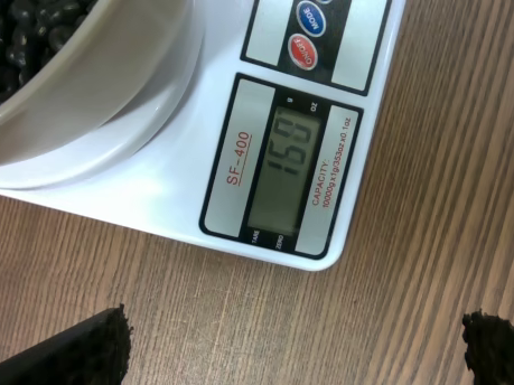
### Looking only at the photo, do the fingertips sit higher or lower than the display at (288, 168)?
Lower.

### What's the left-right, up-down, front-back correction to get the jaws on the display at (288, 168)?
Left: 0.7 centimetres, then up: 1.7 centimetres, then forward: 7.4 centimetres.

